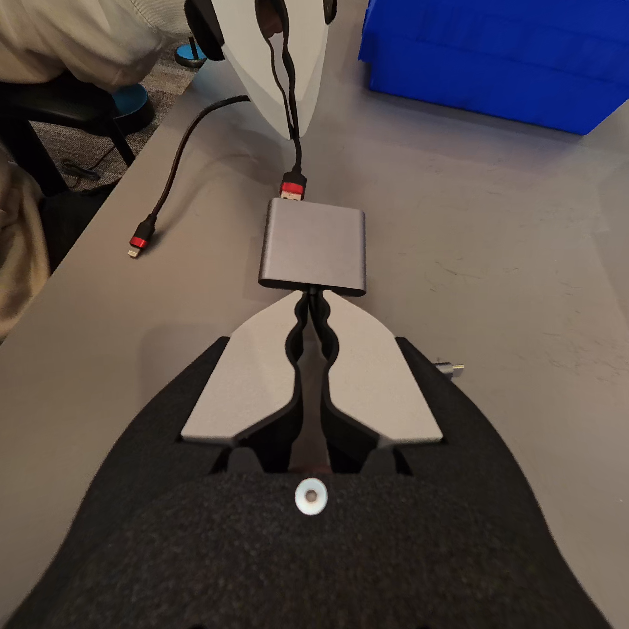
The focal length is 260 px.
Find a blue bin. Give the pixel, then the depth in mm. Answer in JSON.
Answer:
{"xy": [493, 61], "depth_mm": 264}

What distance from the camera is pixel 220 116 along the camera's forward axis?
26.4cm

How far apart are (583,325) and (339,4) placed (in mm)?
551

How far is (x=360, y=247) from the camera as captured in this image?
148 mm

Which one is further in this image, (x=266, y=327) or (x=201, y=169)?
(x=201, y=169)

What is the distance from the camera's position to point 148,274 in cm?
18.4

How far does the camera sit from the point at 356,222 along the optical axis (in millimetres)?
153

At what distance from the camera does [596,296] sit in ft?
0.702

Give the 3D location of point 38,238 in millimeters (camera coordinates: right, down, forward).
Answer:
(-344, -95, 329)

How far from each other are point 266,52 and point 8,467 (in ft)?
0.846

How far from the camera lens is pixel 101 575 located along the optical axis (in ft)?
0.132

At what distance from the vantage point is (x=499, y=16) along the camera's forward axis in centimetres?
23.6

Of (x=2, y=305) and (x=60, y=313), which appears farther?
(x=2, y=305)

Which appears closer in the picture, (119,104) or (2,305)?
(2,305)

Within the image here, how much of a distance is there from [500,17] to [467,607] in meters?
0.393

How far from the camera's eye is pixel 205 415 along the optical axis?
68mm

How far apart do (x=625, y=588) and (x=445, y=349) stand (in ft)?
0.470

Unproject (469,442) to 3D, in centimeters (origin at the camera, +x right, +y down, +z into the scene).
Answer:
(3.7, 3.0, 6.2)
